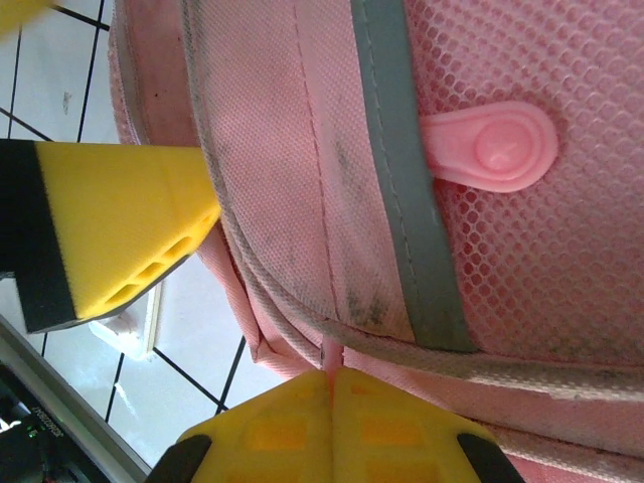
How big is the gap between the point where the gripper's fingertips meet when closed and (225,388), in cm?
19.4

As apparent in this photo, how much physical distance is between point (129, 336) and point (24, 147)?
0.193 meters

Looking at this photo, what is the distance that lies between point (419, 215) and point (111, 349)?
322 millimetres

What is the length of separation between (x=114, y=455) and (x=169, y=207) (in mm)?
322

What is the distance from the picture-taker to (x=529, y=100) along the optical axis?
0.069m

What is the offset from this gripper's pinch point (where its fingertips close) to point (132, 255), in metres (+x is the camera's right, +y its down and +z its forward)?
(-0.059, -0.032, 0.026)

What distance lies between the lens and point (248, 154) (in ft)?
0.319

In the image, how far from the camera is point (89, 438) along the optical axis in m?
0.356

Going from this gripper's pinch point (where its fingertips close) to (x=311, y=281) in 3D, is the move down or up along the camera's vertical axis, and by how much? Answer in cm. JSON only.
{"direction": "up", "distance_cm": 2.6}

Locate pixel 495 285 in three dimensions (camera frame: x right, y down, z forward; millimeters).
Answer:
(35, 8, 79)

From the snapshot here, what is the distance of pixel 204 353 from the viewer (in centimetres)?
27.0

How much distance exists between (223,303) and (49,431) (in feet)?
0.867

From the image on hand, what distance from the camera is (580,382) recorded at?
7.5cm

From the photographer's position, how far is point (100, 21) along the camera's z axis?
28.1cm

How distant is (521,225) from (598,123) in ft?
0.067

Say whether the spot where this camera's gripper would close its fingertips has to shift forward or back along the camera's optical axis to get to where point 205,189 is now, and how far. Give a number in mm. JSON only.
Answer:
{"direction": "forward", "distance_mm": 27}

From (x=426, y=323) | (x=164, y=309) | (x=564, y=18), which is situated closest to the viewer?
(x=564, y=18)

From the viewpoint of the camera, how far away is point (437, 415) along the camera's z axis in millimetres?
68

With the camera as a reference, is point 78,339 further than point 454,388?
Yes

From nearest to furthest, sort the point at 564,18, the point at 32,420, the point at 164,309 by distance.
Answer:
1. the point at 564,18
2. the point at 164,309
3. the point at 32,420

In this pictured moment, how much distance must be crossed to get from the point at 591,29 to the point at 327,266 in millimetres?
65

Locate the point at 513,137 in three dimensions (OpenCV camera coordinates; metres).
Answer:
(0.033, -0.019, 0.069)

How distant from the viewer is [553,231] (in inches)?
2.80

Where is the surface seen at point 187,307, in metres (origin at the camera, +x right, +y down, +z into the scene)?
(-0.092, 0.042, 0.272)

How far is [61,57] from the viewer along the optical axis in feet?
1.008

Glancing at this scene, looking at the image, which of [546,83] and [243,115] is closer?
[546,83]
